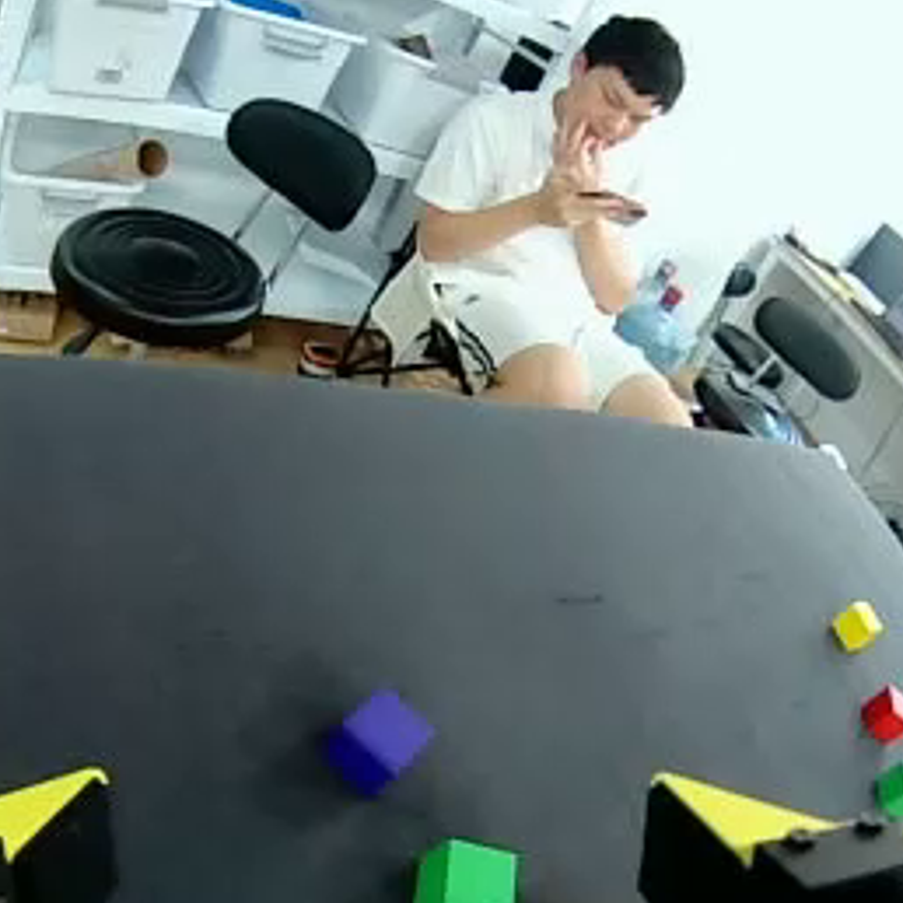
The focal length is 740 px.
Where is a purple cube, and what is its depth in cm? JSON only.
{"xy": [379, 743], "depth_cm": 28.7}
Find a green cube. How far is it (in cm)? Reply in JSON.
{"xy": [463, 894], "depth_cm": 25.4}
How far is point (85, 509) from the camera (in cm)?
34.0
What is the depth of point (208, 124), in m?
1.248
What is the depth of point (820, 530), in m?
0.682
